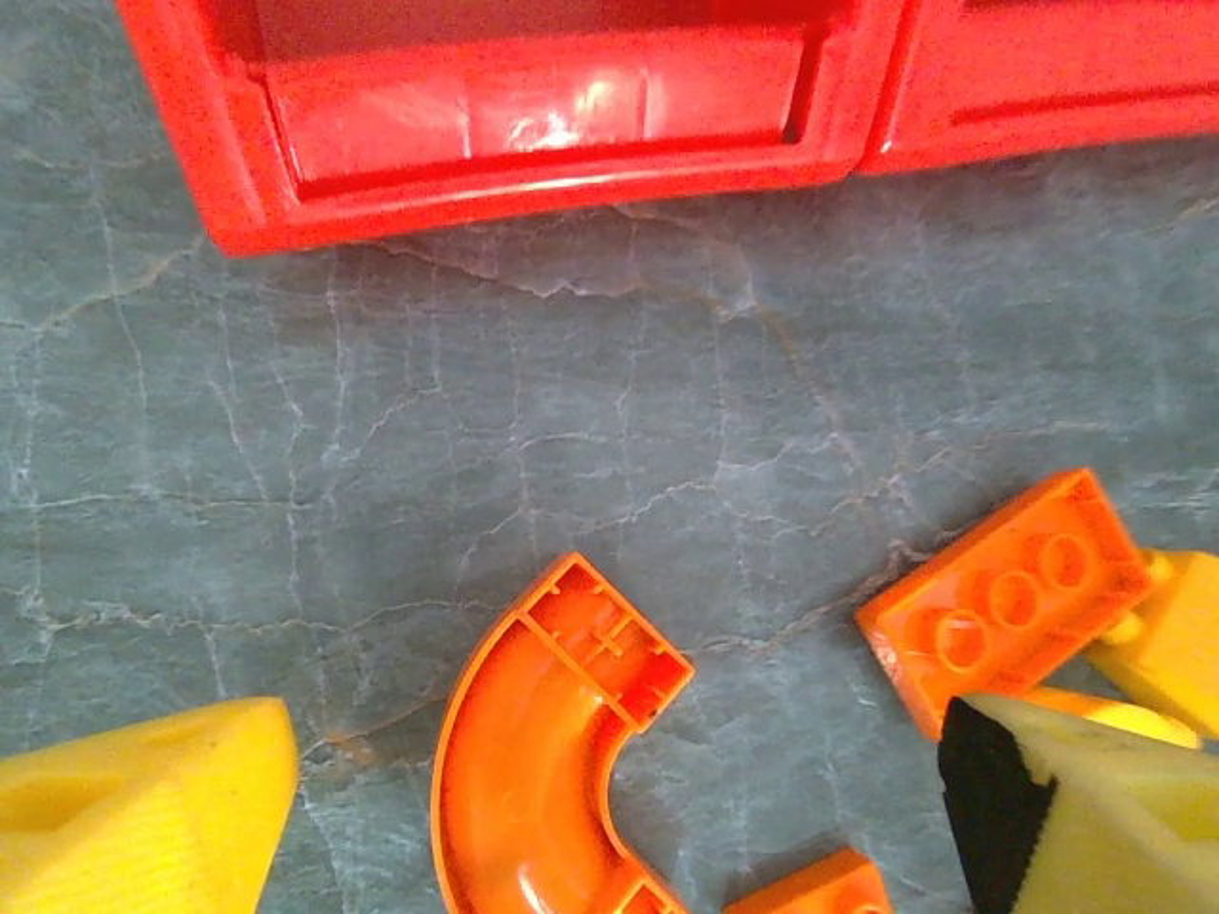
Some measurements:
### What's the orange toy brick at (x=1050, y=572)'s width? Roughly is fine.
34 millimeters or so.

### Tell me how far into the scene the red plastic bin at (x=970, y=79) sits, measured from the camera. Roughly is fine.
Maybe 141 millimeters.

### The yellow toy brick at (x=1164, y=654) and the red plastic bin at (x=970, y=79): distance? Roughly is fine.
It comes to 128 millimeters.

